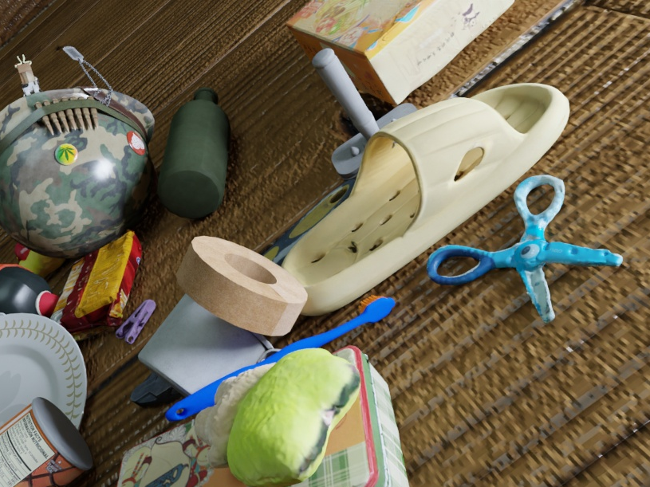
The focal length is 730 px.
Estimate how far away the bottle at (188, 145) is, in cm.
84.0
